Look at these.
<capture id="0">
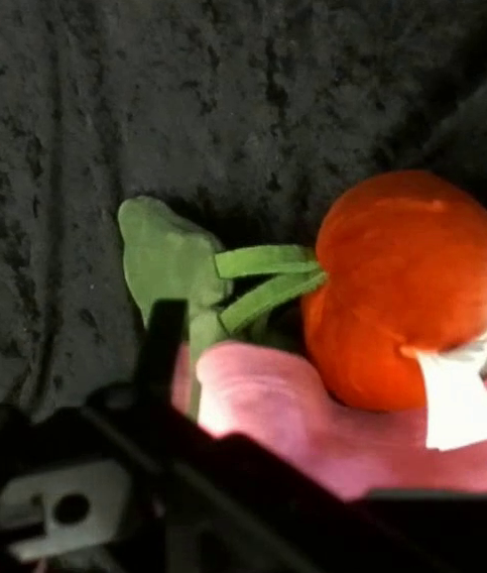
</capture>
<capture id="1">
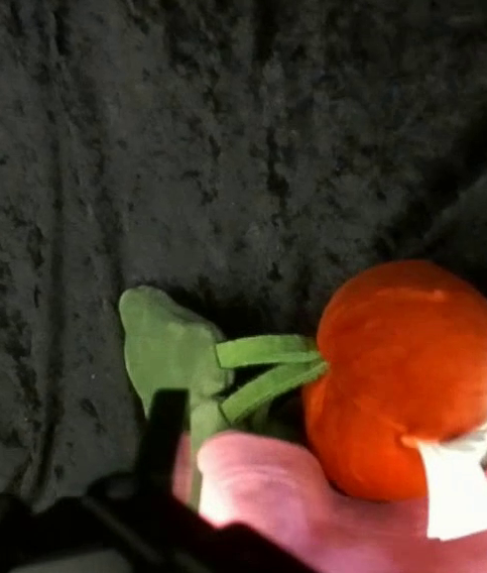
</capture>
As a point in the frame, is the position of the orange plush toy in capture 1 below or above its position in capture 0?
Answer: below
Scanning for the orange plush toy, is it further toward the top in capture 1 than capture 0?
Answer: no
